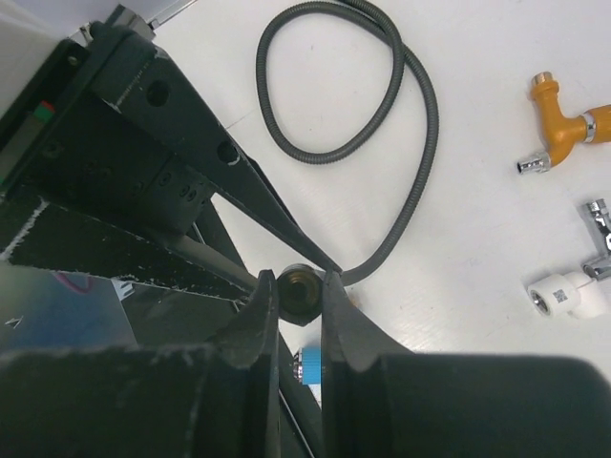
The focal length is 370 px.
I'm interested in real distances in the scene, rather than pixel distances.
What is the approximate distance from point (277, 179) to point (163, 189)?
32.0 cm

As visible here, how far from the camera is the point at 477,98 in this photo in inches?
17.41

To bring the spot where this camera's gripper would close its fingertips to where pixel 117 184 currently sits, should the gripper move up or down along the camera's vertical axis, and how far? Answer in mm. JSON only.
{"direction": "up", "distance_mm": 35}

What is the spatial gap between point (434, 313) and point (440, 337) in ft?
0.085

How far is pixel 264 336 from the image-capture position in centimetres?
8.3

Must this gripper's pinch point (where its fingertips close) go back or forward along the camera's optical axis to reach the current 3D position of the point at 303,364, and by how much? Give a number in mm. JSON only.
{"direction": "forward", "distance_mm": 237}

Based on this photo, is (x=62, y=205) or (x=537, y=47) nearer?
(x=62, y=205)

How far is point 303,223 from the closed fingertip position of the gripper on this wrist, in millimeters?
306

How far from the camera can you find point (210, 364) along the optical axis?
0.042m

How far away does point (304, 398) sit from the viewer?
1.371 feet

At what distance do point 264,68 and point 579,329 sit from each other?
18.85 inches

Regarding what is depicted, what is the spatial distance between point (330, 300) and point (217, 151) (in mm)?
67

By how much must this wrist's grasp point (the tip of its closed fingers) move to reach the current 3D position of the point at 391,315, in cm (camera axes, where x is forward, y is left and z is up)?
(26.7, -9.7, -7.4)

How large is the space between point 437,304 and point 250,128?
31.8 cm

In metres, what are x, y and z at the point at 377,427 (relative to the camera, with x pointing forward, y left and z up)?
(0.041, -0.008, -0.022)

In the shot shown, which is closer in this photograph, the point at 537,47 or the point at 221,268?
the point at 221,268

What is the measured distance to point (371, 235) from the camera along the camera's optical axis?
0.436 m

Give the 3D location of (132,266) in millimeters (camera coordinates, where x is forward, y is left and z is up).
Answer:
(127, 60, -11)

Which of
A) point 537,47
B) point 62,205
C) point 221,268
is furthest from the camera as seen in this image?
point 537,47

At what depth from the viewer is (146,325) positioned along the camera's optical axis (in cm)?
46.0

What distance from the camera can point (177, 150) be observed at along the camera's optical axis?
12.0cm

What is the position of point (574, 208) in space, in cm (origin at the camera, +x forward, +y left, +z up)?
(40.3, -29.2, 2.7)

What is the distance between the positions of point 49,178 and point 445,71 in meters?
0.464

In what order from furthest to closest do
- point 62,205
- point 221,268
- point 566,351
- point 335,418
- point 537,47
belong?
point 537,47 → point 566,351 → point 221,268 → point 62,205 → point 335,418

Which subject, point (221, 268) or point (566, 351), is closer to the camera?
point (221, 268)

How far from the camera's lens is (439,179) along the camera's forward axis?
43.3cm

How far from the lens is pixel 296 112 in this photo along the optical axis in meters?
0.481
